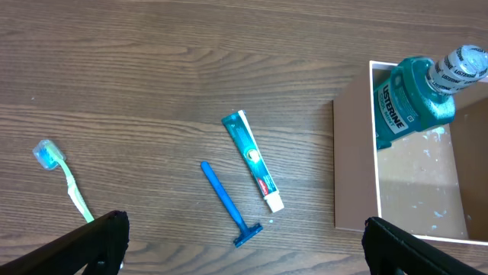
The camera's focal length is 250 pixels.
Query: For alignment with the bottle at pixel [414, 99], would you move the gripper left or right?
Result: right
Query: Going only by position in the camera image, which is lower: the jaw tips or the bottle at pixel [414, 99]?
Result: the jaw tips
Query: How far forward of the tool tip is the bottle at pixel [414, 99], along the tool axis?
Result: 15.8 cm
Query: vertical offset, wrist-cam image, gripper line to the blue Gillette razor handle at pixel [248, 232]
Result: down 16.2 cm
